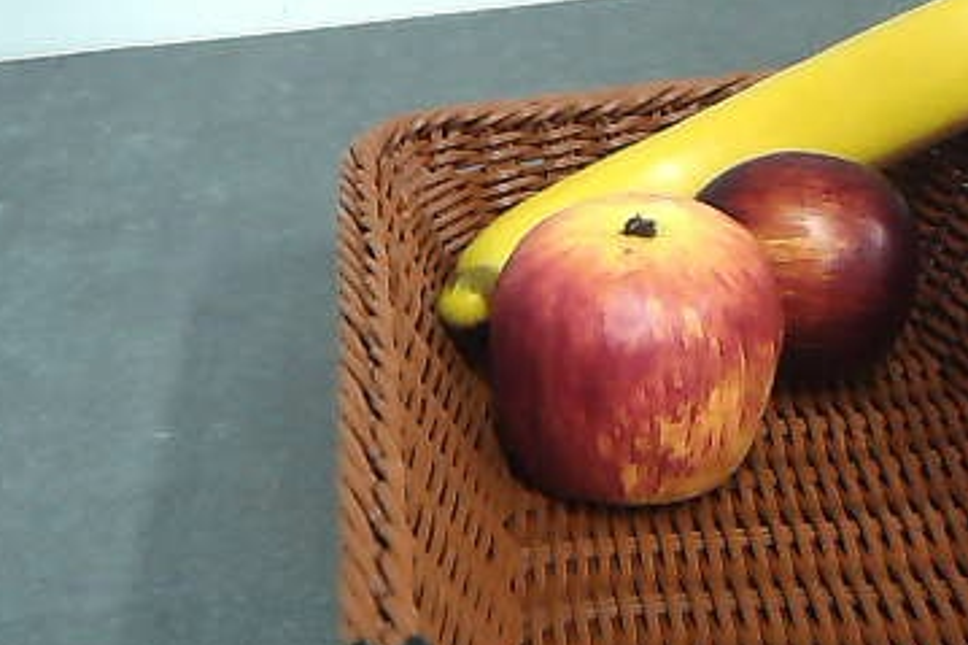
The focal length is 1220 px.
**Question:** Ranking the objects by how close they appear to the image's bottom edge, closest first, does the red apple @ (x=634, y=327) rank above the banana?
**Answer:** Yes.

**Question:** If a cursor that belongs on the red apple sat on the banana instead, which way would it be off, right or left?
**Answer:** Right.

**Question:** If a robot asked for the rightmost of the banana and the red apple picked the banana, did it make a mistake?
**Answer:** No.

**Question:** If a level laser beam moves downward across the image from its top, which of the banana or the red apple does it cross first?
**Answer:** The banana.

